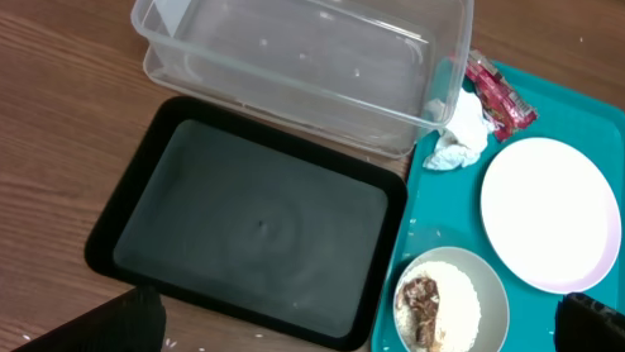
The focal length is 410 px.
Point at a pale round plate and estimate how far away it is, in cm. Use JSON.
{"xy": [550, 208], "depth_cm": 50.7}
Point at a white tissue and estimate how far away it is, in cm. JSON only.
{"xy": [466, 132], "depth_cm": 47.8}
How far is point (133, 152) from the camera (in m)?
0.43
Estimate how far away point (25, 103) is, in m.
0.42
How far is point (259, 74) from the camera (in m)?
0.38
